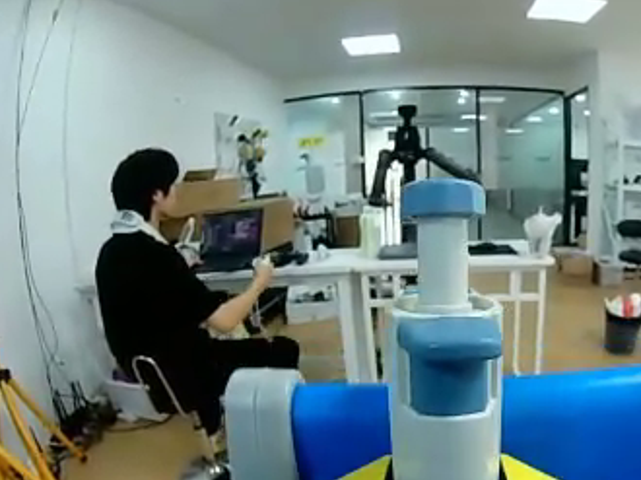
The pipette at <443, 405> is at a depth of 0.08 m.
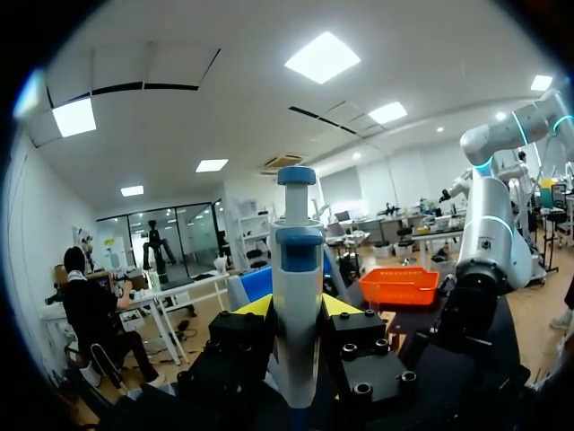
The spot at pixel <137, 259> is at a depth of 3.94 m.
